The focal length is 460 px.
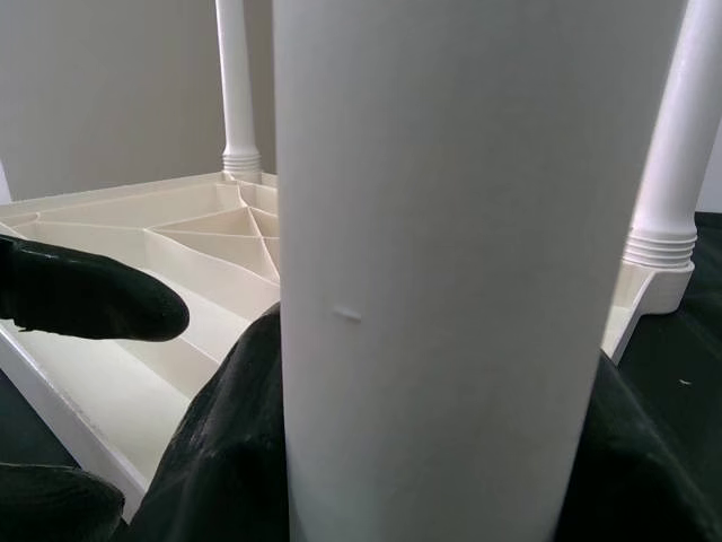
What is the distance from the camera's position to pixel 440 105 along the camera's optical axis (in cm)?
4.8

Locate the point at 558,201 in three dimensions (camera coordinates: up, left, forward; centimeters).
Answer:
(0.7, -2.2, 5.2)

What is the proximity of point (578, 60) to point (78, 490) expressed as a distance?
5.37 inches

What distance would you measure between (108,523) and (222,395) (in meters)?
0.08

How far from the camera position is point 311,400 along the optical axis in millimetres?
55

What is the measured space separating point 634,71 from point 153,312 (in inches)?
5.20

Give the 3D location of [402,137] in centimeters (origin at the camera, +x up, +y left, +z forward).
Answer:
(1.4, -0.4, 5.0)

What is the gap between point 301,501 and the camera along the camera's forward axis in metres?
0.06

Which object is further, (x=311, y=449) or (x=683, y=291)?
(x=683, y=291)

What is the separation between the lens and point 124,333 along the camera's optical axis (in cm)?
14.0

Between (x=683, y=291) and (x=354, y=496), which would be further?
(x=683, y=291)

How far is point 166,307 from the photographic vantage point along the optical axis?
0.14 m

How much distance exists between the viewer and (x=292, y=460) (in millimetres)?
58

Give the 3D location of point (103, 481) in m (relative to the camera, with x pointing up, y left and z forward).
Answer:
(-0.056, 0.068, 0.119)

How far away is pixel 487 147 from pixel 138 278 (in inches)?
4.73

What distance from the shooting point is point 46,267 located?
0.13 metres

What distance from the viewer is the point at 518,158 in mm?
49

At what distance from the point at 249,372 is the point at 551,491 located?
42 millimetres

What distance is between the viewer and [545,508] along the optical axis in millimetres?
58

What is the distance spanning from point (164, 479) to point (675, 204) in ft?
1.25
